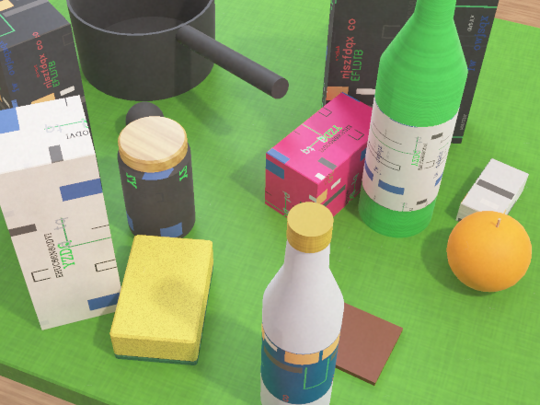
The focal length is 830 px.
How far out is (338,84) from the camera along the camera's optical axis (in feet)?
2.845

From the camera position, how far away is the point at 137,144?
2.453 feet

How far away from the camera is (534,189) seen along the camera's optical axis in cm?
88.2

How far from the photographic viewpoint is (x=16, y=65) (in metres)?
0.705

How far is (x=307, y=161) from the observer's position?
797 mm

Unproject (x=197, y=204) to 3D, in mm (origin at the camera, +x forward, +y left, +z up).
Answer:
(858, 75, -2)

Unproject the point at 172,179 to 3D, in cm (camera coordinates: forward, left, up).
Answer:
(75.3, 8.9, 2.1)

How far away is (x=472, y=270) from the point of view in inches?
29.55

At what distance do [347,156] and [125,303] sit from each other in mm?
253

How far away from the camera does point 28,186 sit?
2.032 ft

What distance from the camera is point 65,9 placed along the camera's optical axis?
108.5 cm

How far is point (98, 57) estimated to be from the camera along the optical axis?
932mm

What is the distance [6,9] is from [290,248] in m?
0.360

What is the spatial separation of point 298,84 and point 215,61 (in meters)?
0.158

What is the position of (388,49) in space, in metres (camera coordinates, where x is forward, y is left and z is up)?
(0.714, -0.102, 0.131)

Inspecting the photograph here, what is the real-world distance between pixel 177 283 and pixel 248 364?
0.318 feet
